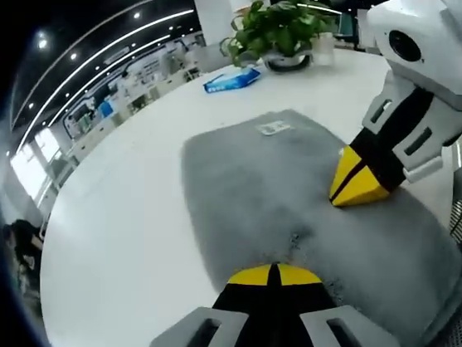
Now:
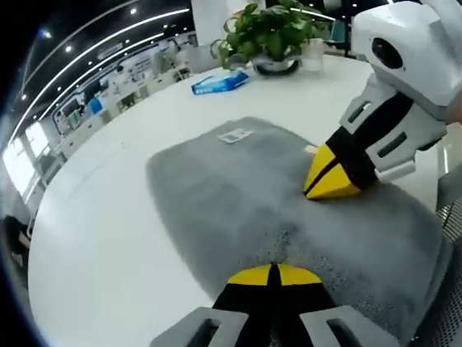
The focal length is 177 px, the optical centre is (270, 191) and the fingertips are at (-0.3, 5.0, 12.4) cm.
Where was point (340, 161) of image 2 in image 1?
[367, 163]
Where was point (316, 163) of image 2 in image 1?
[342, 166]
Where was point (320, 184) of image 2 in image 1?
[347, 189]
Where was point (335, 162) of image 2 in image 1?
[362, 164]
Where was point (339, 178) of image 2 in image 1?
[367, 182]
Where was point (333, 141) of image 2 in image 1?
[356, 143]
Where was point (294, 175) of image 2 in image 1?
[322, 175]
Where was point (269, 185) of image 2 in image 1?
[297, 185]
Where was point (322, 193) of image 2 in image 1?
[348, 198]
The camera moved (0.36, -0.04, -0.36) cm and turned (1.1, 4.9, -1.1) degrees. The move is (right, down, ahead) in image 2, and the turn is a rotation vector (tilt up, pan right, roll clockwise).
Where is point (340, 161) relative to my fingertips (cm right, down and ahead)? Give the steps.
Same point in image 1: (367, 163)
Lens distortion: too large to triangulate
Depth by eye: about 13.6 cm
Right of the camera: about 5.8 cm
Down from the camera: about -2.5 cm
Offset = (right, down, depth) - fingertips = (5.8, -2.5, 13.6) - (-0.3, 5.0, 12.4) = (6.1, -7.5, 1.2) cm
Is that point where the fingertips would close? no
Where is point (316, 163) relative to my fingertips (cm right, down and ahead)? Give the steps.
Same point in image 1: (342, 166)
Lens distortion: small
Without the rotation = (342, 166) rotated by (-1.1, -4.9, 1.1) degrees = (325, 171)
Shift in x = 325 - 316 = 9 px, too small to triangulate
Depth by eye: about 15.8 cm
Right of the camera: about 4.2 cm
Down from the camera: about -2.7 cm
Offset = (right, down, depth) - fingertips = (4.2, -2.7, 15.8) - (-0.3, 5.0, 12.4) = (4.5, -7.7, 3.4) cm
Is that point where the fingertips would close? no
